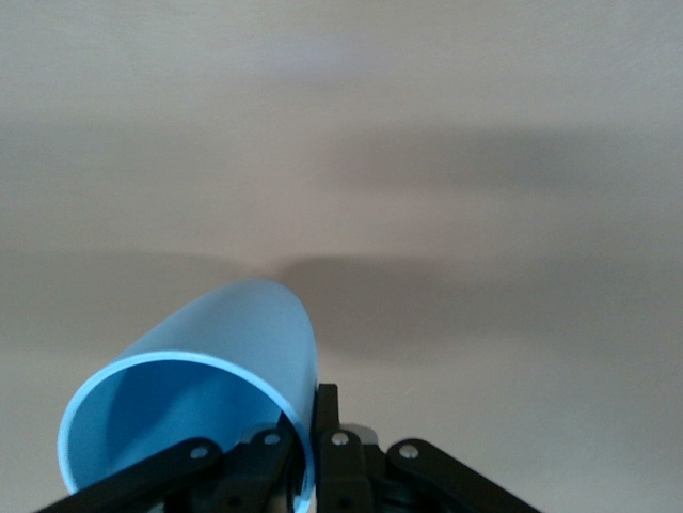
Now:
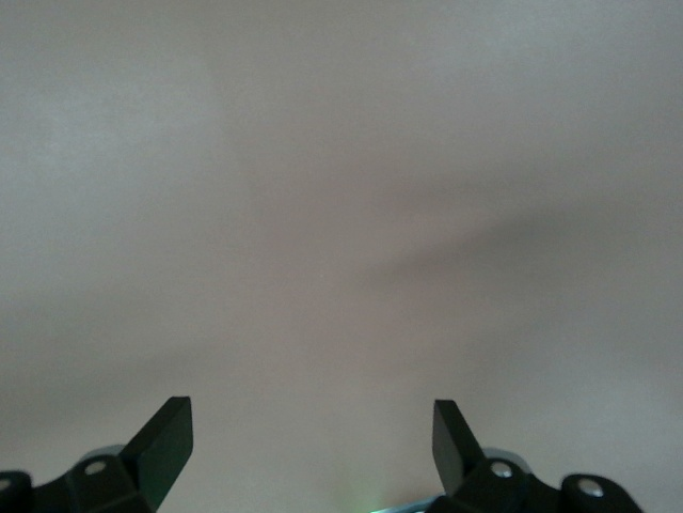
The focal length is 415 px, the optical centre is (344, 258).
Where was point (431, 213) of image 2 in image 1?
[632, 357]
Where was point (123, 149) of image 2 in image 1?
[127, 78]
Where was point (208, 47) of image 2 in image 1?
out of view
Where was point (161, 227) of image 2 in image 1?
[164, 244]
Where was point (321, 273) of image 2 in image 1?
[413, 392]
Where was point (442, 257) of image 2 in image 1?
[611, 422]
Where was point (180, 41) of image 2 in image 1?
out of view
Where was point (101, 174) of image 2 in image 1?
[73, 115]
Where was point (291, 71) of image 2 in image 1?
[520, 29]
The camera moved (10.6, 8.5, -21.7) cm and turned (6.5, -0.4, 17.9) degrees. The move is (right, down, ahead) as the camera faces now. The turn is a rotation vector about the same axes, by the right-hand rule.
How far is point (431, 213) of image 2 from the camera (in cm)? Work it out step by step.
In image 1: (632, 357)
Lens distortion: small
Without the rotation = (632, 357) rotated by (-6.5, 0.4, -17.9) degrees = (667, 310)
Shift in x = 667 - 431 = 236 px
Pixels from centre = 667 - 344 = 323 px
Depth = (focal length * move right - pixels from centre * move ahead) / shift = (415 * 10.6 - 323 * (-21.7)) / 236 = (4399 - (-7009.1)) / 236 = 11408.1 / 236 = 48.3 cm
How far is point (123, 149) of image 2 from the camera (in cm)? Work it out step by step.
In image 1: (127, 78)
Lens distortion: small
Without the rotation = (127, 78) rotated by (-6.5, 0.4, -17.9) degrees = (101, 202)
Shift in y = 202 - 149 = 53 px
Pixels from centre = 202 - 258 = -56 px
Depth = (focal length * move down - pixels from centre * move ahead) / shift = (415 * 8.5 - (-56) * (-21.7)) / 53 = (3527.5 - 1215.2) / 53 = 2312.3 / 53 = 43.6 cm
